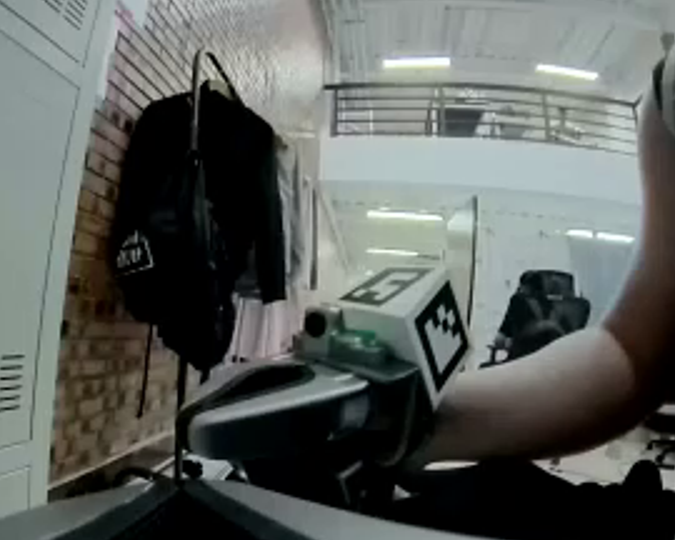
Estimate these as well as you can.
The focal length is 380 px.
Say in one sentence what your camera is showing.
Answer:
A person's bare arm reaches toward a device with black-and-white square markers on it, in a bright room with dark clothing hanging by a brick wall.
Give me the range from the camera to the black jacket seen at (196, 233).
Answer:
946 mm
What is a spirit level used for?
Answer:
It is used to check whether a surface is perfectly horizontal or vertical.
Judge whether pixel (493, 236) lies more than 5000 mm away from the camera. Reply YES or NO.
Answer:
NO
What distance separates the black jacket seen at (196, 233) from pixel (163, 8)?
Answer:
970 mm
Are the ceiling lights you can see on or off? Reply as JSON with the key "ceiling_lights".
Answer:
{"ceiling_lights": "on"}
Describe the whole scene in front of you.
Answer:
A bare arm extends from the right toward a grey and black device carrying a white block with black-and-white markers. On the left, a black garment and a dark bag hang in front of a brick wall, beside pale lockers. Behind are a black office chair, glass panels and an upper level with a railing, lit by ceiling lights.
